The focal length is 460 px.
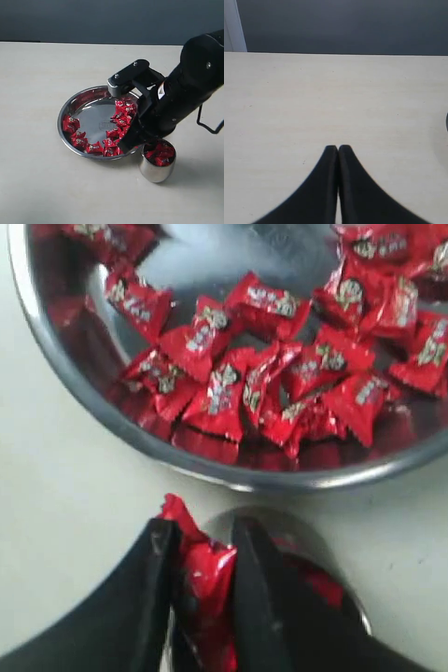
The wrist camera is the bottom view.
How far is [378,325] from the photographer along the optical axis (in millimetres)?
196

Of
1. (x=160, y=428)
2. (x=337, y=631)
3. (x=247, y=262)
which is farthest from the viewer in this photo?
(x=247, y=262)

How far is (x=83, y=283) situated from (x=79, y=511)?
0.361 feet

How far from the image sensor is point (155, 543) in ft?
0.33

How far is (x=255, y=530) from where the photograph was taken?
108 mm

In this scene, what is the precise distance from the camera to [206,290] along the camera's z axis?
0.22 m

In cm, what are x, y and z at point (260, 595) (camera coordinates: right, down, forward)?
(0.6, 2.6, 8.2)

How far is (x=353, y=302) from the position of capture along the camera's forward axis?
201 mm

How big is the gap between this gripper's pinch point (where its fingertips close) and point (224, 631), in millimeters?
27

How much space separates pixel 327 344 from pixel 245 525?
0.367 feet

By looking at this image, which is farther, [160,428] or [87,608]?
[160,428]

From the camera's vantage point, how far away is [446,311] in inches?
8.48

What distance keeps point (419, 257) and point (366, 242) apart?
23 mm

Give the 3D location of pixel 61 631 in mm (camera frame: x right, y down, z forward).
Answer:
(-24, 27, 69)

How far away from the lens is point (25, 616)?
0.23m

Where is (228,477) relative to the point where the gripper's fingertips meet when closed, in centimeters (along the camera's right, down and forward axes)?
(0.7, -1.5, 6.3)

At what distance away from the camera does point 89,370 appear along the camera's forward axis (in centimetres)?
19.5

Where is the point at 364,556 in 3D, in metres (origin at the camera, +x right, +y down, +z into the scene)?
(0.067, 0.051, 0.226)

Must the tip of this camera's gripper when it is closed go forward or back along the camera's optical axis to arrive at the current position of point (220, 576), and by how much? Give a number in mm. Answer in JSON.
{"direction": "back", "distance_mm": 26}

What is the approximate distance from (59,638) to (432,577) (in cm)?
20.2

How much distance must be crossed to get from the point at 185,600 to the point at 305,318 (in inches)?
6.32

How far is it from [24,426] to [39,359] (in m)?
0.04

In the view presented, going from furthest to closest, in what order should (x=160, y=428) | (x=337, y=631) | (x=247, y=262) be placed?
(x=247, y=262) > (x=160, y=428) > (x=337, y=631)

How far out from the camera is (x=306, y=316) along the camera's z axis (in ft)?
0.72

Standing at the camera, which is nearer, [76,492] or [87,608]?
[87,608]

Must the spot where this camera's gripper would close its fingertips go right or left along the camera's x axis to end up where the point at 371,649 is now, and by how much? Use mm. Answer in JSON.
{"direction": "right", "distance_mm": 25}
